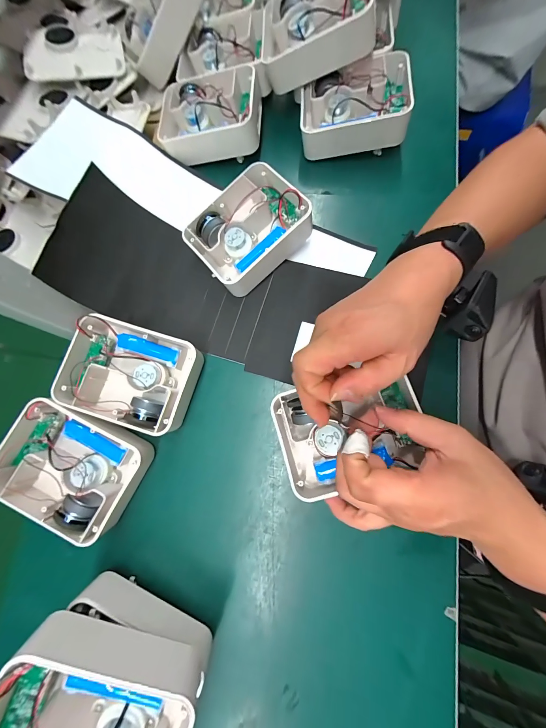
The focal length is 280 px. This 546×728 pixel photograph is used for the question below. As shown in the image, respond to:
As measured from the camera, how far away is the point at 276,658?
27.3 centimetres

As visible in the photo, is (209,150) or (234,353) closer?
(234,353)

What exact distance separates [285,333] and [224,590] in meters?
0.29

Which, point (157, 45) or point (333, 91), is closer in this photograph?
point (333, 91)

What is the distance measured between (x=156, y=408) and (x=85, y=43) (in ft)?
1.70

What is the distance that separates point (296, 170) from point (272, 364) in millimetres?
283

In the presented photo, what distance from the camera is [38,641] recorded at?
188mm

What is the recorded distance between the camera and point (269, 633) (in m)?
0.28

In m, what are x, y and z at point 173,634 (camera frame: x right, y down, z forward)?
(-0.085, 0.229, 0.237)

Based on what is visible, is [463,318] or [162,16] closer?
[463,318]

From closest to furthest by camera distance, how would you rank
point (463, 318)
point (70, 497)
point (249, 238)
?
1. point (463, 318)
2. point (70, 497)
3. point (249, 238)

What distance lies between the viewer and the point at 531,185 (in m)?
0.23

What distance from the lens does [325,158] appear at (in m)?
0.36

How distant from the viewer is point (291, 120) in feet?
1.29

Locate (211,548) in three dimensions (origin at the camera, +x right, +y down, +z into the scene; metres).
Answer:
(-0.069, 0.203, 0.308)

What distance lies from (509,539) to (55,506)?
0.38 meters

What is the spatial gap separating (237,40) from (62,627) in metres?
0.64

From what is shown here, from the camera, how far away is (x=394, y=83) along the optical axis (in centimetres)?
34.3

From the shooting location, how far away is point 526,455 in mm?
253

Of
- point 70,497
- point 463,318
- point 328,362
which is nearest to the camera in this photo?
point 328,362

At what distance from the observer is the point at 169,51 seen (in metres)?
0.38

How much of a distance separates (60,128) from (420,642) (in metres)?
0.71

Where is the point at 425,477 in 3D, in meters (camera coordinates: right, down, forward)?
(0.100, 0.074, 0.183)
